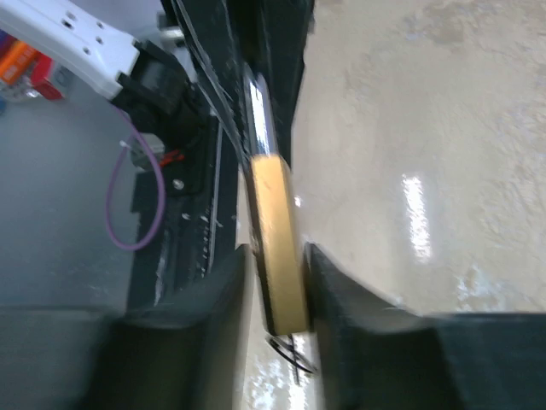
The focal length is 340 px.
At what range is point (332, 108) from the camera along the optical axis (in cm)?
46.1

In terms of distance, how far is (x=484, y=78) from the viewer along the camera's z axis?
413 mm

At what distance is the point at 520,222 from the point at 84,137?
0.649 metres

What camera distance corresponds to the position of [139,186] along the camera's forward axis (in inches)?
19.74

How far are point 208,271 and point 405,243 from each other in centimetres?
24.0

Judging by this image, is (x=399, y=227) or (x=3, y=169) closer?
(x=399, y=227)

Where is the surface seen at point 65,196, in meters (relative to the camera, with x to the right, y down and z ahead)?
(-0.349, -0.022, 0.540)

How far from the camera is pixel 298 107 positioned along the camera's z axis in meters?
0.479

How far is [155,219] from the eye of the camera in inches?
17.40

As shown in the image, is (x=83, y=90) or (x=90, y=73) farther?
(x=83, y=90)

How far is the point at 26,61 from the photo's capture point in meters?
0.605

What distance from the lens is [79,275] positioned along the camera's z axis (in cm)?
47.5

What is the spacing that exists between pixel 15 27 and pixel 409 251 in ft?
1.491

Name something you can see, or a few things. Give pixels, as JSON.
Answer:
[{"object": "wire key ring", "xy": [292, 352]}]

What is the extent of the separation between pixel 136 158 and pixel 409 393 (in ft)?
1.791

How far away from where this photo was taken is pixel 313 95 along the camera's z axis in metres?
0.479

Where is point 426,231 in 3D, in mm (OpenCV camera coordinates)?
(161, 24, 368)

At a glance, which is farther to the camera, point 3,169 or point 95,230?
point 3,169
